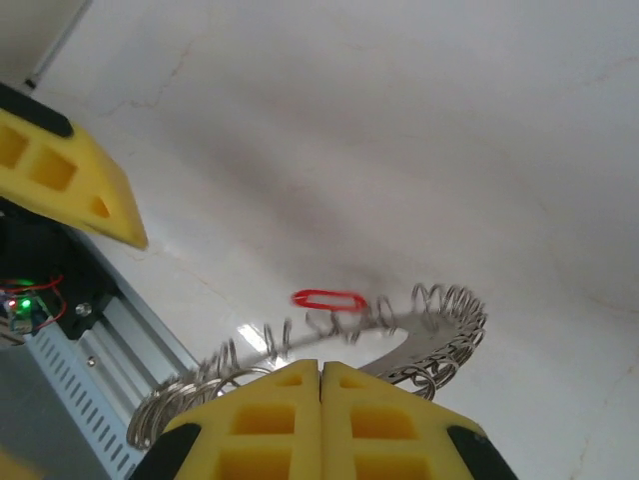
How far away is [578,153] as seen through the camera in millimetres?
258

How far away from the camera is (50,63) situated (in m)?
0.506

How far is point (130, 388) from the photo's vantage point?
13.72 inches

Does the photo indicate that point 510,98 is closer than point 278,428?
No

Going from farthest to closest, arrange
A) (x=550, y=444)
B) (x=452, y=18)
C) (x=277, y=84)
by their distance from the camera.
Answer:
(x=277, y=84), (x=452, y=18), (x=550, y=444)

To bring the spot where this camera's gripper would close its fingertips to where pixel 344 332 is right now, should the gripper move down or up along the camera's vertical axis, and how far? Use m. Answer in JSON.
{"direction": "down", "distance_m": 0.035}

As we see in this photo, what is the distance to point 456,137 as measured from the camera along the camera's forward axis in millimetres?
290

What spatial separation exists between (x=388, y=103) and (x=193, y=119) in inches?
7.71

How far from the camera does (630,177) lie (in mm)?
245

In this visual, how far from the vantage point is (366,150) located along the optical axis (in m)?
0.314

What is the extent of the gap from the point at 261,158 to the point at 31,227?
0.233 metres

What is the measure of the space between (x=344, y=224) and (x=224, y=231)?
112mm

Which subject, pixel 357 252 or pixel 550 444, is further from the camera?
pixel 357 252

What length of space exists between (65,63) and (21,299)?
0.296 m

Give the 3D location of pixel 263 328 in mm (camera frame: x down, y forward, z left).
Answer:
(71, 314, 44)

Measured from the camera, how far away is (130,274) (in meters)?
0.378

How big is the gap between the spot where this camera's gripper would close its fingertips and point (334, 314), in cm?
20.2

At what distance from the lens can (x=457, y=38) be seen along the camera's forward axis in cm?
30.6

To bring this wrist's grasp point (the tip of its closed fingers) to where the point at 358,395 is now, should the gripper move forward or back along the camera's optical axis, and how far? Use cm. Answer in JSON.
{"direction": "back", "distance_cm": 2.1}

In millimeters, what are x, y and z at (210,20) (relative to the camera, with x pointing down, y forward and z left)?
(-231, 410, 113)

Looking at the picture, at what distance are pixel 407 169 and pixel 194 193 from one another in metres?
0.198

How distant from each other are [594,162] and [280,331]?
25.0 cm

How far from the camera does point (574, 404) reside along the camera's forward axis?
23.1 centimetres

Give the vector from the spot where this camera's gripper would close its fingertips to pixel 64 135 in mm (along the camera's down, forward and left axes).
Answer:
(-64, 18, 74)

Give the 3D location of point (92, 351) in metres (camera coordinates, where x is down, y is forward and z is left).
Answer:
(0.107, 0.374, 0.216)

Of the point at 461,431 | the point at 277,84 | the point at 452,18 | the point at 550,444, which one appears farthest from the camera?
the point at 277,84

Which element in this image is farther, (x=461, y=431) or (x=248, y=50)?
(x=248, y=50)
